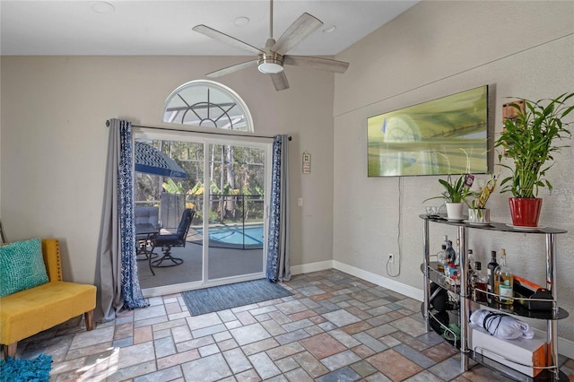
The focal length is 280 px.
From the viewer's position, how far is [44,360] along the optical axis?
2152 millimetres

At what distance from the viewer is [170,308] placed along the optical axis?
321 cm

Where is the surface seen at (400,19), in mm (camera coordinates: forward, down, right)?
(3578, -2219, 1466)

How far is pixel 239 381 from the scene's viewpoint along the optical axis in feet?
6.58

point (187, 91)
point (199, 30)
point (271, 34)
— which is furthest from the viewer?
point (187, 91)

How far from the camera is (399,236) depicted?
362 centimetres

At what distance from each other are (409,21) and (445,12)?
48 centimetres

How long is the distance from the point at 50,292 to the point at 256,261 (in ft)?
8.21

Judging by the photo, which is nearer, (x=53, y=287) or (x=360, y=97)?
(x=53, y=287)

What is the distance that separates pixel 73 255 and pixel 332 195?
12.0 feet

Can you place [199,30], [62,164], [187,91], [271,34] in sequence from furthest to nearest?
[187,91] > [62,164] > [271,34] > [199,30]

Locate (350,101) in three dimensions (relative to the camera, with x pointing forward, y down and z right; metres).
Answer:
(4.39, -1.41, 1.00)

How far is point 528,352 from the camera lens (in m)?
1.87

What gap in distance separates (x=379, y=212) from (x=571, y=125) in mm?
2116

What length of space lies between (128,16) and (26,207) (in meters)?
2.24

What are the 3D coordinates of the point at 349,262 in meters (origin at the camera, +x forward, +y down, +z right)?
(4.45, 1.15, 1.00)

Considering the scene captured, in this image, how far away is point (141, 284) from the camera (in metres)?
3.56

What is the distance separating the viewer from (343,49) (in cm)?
445

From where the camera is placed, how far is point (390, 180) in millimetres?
3734

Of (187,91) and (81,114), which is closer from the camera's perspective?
(81,114)

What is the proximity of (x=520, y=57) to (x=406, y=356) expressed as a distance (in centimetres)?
281

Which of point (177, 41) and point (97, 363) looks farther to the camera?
point (177, 41)

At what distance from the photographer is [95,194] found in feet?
10.5
